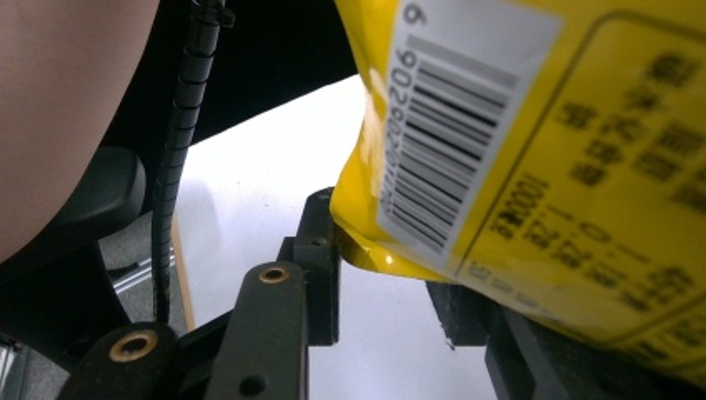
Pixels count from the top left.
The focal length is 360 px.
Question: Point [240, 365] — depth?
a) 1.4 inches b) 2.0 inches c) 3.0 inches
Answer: b

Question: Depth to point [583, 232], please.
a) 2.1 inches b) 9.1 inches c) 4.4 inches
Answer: a

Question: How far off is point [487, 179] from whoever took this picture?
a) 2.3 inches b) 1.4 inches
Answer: a

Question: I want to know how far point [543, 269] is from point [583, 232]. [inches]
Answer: 0.4 inches

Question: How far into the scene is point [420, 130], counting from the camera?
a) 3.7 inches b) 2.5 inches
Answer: b

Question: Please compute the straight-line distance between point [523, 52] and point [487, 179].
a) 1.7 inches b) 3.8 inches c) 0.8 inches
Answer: c

